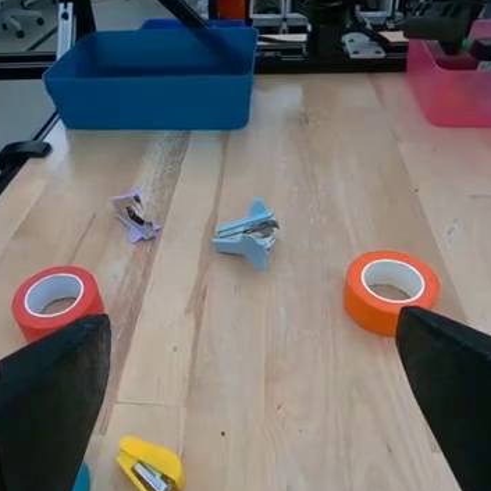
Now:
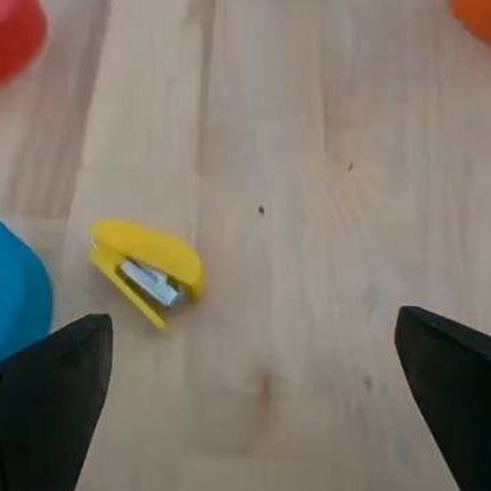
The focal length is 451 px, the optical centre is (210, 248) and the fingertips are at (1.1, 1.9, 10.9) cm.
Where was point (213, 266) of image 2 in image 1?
[190, 469]
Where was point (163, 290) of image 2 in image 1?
[158, 482]
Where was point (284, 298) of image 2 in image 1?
out of view
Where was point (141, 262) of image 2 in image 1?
[146, 464]
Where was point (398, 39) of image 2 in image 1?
[312, 324]
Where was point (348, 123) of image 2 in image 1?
[279, 377]
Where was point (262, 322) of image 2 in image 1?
out of view
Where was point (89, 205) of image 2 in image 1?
[119, 427]
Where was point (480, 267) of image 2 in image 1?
[358, 475]
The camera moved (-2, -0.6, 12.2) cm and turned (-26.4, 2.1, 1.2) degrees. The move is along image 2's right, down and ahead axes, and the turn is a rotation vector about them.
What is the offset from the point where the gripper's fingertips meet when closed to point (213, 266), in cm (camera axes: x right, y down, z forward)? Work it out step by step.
In image 1: (190, 469)
Lens distortion: small
Corrected for the turn = (190, 469) rotated by (26.4, -2.1, -1.2) degrees = (178, 246)
Parallax in x = 178 - 213 = -35 px
Pixels from centre = 178 - 210 = -32 px
Depth = (focal length * move right - pixels from centre * move ahead) / parallax = (451 * (-2) - (-32) * 12.2) / (-35) = (-902 - (-390.4)) / (-35) = -511.6 / (-35) = 14.6 cm
Right of the camera = (x - centre x) * depth / focal length = (213 - 210) * 14.6 / 451 = 0.1 cm
Down from the camera = (y - centre y) * depth / focal length = (266 - 248) * 14.6 / 451 = 0.6 cm
Offset = (right, down, depth) - fingertips = (0.1, 0.6, 14.6) - (1.1, 1.9, 10.9) = (-1.0, -1.3, 3.7) cm
Between the fingers? no
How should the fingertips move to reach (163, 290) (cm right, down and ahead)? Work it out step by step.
In image 1: (158, 482)
Lens distortion: small, but the shift is too small to rely on once the turn is undone
Depth: about 13.9 cm
Right of the camera = (x - centre x) * depth / focal length = (163 - 210) * 13.9 / 451 = -1.4 cm
Down from the camera = (y - centre y) * depth / focal length = (290 - 248) * 13.9 / 451 = 1.3 cm
Offset = (right, down, depth) - fingertips = (-1.4, 1.3, 13.9) - (1.1, 1.9, 10.9) = (-2.5, -0.6, 3.0) cm
Between the fingers? no
